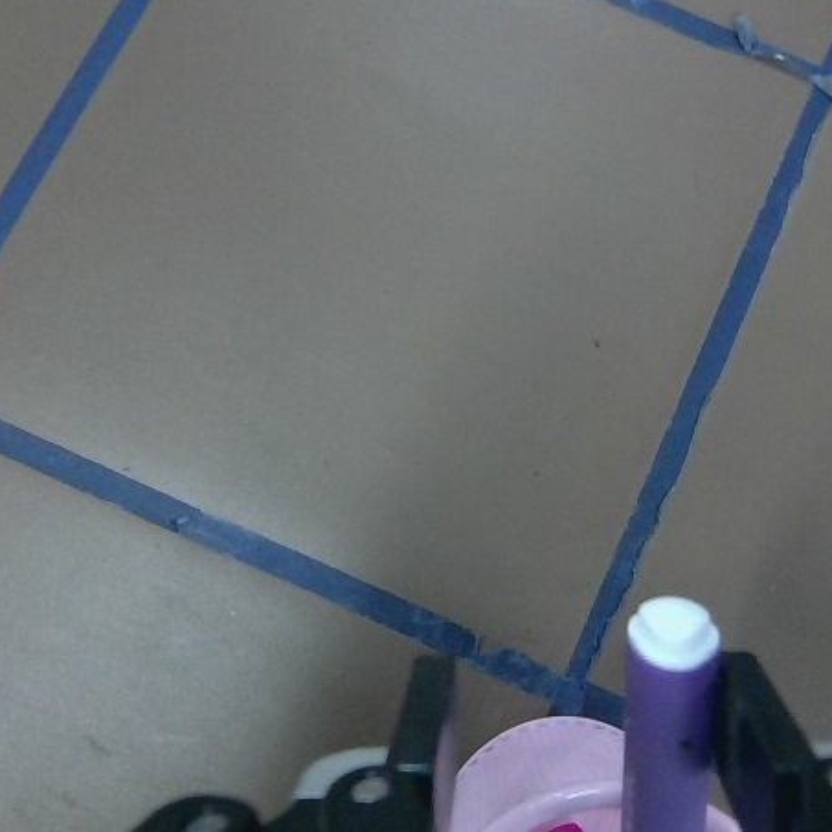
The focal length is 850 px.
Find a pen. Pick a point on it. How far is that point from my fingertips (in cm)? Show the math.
Where the fingertips would meet: pixel (583, 700), depth ≈ 16.0 cm
Pen: pixel (673, 640), depth ≈ 15.1 cm
Ahead = object depth - fingertip depth = 15.1 - 16.0 = -0.9 cm
Right of the fingertips ≈ 1.5 cm
Down from the fingertips ≈ -1.4 cm
Total distance = sqrt(ahead^2 + right^2 + down^2) = sqrt((-0.9)^2 + 1.5^2 + (-1.4)^2) = 2.2 cm
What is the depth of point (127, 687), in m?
0.27
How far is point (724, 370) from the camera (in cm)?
29.9
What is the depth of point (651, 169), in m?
0.31
